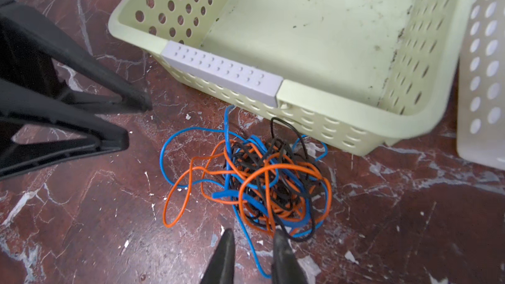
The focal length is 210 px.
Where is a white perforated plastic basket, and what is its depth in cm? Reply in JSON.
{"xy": [315, 24], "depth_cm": 21.3}
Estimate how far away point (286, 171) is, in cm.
14.8
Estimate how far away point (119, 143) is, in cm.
11.7
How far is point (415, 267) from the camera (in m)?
0.131
